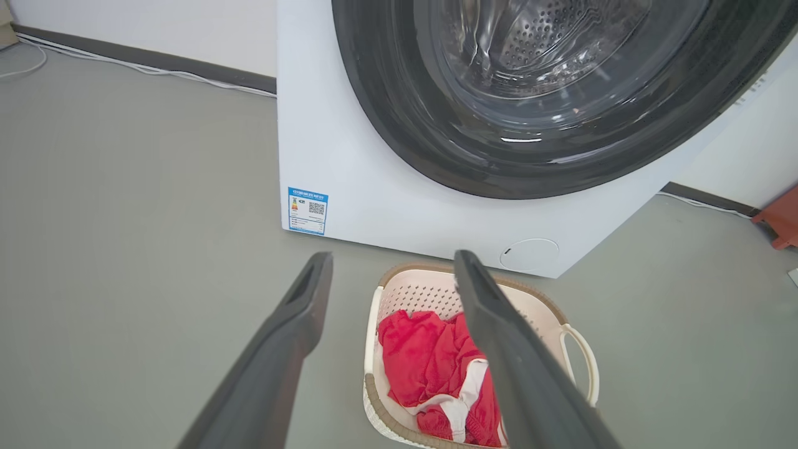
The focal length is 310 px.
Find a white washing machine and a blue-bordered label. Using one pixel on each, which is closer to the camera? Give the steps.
White washing machine: pixel (491, 122), depth ≈ 43.9 cm
Blue-bordered label: pixel (306, 201), depth ≈ 59.6 cm
Comparison: 43.9 < 59.6
Closer to the camera: white washing machine
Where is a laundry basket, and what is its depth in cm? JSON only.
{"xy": [416, 285], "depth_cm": 52.6}
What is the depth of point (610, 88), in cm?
41.3
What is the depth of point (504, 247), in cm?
63.3
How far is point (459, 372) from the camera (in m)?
0.466
